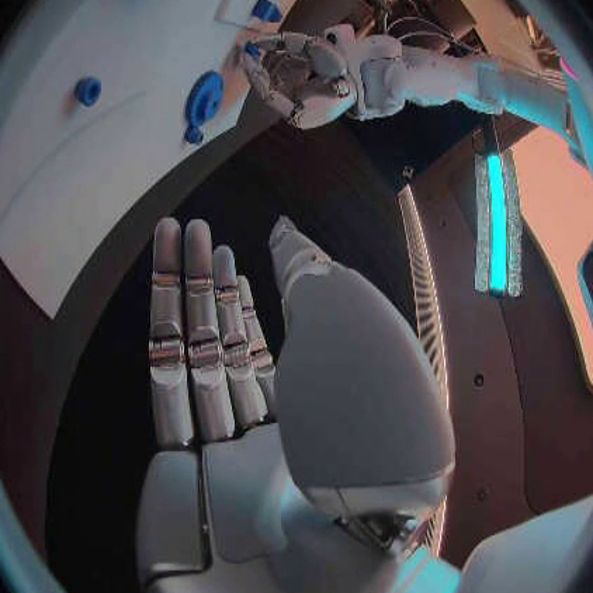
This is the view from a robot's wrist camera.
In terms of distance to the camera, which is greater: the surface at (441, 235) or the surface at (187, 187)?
The surface at (441, 235)
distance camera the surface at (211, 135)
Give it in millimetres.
259 mm
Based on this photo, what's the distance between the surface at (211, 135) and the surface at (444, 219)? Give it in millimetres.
2467 mm
